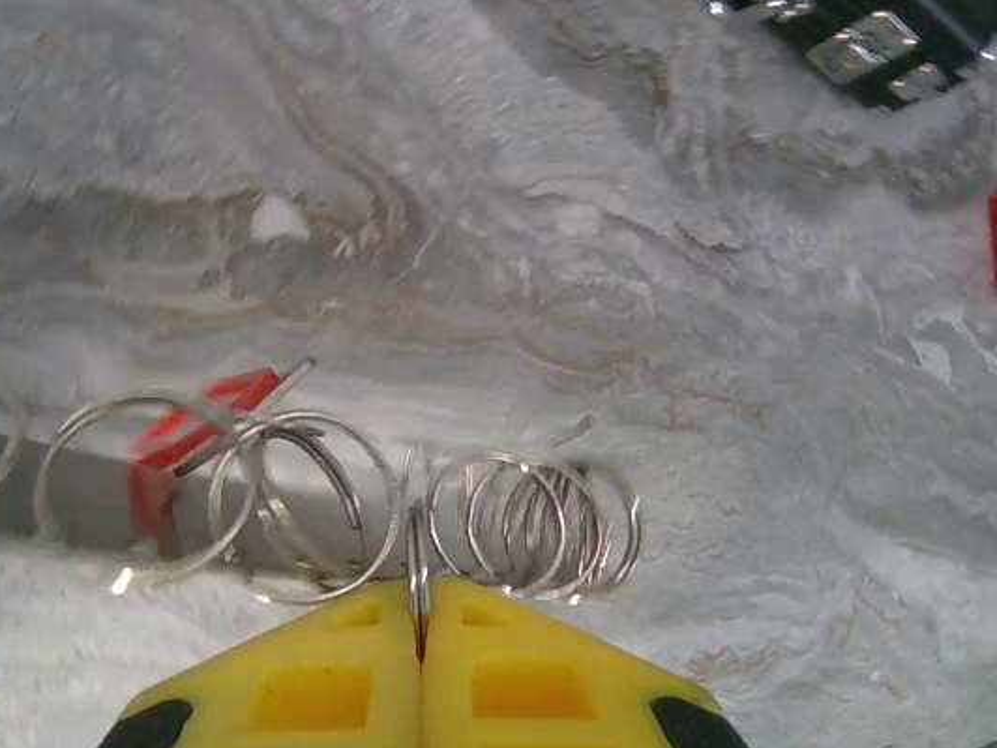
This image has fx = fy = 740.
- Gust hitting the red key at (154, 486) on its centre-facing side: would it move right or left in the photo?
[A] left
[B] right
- [A]
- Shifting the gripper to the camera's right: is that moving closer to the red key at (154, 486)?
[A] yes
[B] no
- [B]
